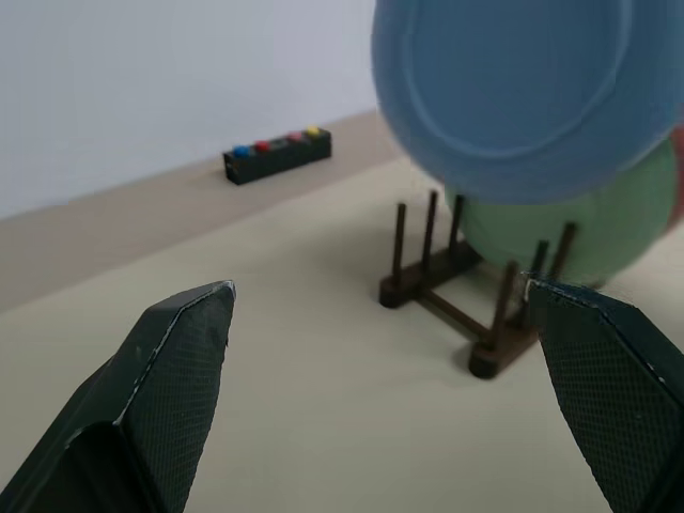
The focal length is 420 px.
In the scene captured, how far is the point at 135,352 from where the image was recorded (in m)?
0.066

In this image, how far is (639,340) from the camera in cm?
6.7

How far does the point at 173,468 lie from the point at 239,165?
549 millimetres

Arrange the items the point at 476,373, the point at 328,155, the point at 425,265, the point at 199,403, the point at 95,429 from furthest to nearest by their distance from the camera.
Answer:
1. the point at 328,155
2. the point at 425,265
3. the point at 476,373
4. the point at 199,403
5. the point at 95,429

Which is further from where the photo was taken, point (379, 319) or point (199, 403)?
point (379, 319)

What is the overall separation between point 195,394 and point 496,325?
0.262 m

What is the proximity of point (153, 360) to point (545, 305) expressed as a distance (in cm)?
8.0

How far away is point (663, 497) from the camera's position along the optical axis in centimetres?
6.0

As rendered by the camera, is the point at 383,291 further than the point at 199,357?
Yes

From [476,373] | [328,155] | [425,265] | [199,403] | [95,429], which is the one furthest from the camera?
[328,155]

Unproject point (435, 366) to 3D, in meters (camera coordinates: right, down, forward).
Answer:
(0.071, 0.080, 0.313)

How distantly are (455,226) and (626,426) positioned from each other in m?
0.329

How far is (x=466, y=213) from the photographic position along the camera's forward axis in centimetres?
37.0

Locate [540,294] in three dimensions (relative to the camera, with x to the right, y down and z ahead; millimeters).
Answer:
(46, 8, 95)

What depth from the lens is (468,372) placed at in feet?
1.010

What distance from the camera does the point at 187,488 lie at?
2.88 inches

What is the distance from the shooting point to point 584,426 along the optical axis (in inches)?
3.08

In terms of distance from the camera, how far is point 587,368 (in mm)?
77

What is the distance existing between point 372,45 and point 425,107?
5.7 cm

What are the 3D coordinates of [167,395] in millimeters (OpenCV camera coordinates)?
(-28, 22, 67)

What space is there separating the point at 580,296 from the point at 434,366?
24.3cm

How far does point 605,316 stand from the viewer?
0.073 m

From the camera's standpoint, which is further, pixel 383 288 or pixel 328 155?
pixel 328 155
